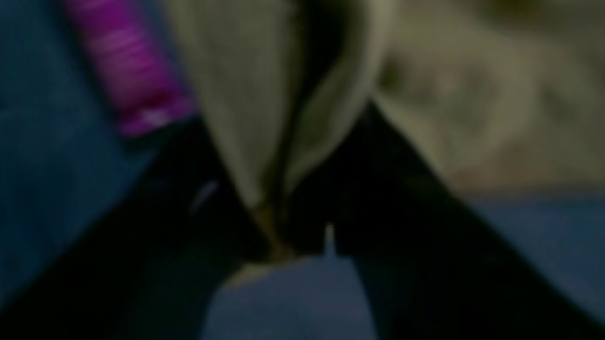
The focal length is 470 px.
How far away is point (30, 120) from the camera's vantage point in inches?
6.17

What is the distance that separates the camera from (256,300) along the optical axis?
197mm

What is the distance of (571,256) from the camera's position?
0.660ft

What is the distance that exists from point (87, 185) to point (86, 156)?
1.1 centimetres

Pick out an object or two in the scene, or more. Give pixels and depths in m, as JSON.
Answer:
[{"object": "purple tube", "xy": [109, 7], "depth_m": 0.142}]

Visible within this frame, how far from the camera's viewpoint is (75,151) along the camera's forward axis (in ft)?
0.541

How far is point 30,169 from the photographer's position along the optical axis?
0.162 meters

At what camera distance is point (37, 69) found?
0.499ft

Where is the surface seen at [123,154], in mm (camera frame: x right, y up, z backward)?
(-64, 6, -170)

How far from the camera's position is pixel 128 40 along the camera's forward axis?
14.7 centimetres

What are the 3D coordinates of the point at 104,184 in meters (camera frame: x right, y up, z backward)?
(-0.071, -0.005, -0.171)

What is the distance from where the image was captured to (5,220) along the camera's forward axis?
0.166 m
